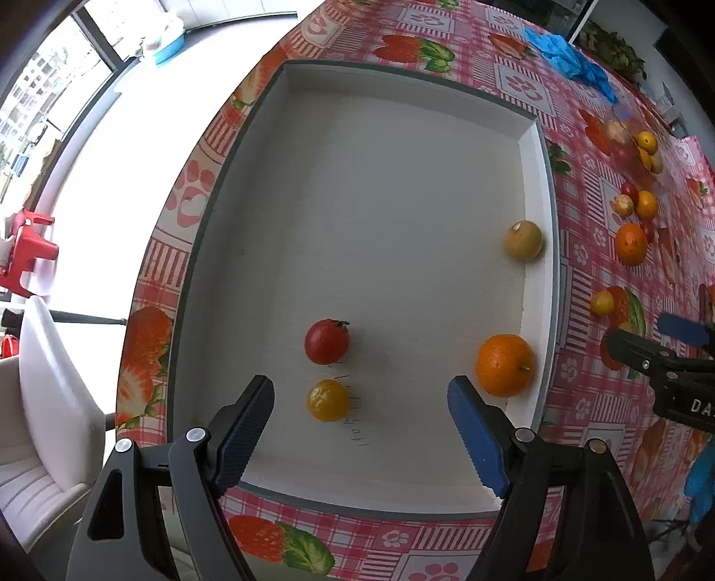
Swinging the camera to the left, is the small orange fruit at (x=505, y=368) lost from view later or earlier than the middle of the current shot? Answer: Earlier.
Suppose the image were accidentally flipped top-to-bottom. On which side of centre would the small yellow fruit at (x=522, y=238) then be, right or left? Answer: Right.
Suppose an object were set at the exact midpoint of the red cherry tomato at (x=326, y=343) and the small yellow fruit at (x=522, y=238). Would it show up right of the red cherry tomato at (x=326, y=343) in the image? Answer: Yes.
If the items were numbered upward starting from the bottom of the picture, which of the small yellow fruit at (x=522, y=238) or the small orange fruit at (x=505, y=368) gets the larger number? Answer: The small yellow fruit.
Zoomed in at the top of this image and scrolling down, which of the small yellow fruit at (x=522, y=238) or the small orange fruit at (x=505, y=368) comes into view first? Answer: The small yellow fruit.
